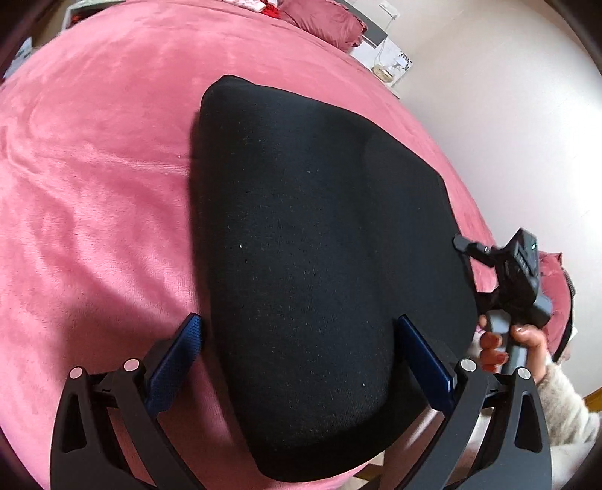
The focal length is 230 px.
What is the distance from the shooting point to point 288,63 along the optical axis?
333mm

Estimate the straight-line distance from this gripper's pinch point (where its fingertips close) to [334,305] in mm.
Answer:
41

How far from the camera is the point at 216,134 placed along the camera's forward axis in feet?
0.372

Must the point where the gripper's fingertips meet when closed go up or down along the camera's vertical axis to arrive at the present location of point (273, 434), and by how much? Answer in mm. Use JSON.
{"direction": "down", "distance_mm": 36}

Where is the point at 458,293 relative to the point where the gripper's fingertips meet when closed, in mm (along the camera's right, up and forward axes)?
(135, -2, 34)

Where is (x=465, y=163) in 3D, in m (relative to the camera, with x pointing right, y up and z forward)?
(1.343, 0.717, 1.454)

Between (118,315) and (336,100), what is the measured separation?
16.53 inches

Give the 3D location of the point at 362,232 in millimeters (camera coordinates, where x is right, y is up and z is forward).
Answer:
(33, 10, 121)

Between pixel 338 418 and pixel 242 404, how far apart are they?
0.039 metres

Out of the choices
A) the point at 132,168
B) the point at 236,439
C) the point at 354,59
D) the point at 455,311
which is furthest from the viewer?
the point at 354,59

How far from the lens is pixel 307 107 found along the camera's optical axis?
0.144m

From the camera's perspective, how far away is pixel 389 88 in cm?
168.4

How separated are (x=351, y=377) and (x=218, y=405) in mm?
58

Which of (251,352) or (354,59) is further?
(354,59)

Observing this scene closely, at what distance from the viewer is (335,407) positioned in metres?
0.076

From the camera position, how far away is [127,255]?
84 mm

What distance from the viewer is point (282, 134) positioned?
0.119 metres

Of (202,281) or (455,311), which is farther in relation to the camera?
(455,311)

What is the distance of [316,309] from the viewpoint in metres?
0.090

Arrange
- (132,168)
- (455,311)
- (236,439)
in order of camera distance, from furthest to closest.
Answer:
1. (455,311)
2. (132,168)
3. (236,439)

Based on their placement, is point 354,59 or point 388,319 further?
point 354,59

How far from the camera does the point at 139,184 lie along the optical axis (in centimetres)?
10.0

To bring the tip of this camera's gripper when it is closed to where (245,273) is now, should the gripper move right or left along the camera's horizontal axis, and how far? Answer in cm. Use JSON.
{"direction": "left", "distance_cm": 2.1}

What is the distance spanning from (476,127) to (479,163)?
311 millimetres

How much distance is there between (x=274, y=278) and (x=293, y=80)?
1.113 feet

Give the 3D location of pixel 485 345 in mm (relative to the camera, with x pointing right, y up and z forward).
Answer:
(250, -128, 222)

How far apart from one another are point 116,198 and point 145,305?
0.059 metres
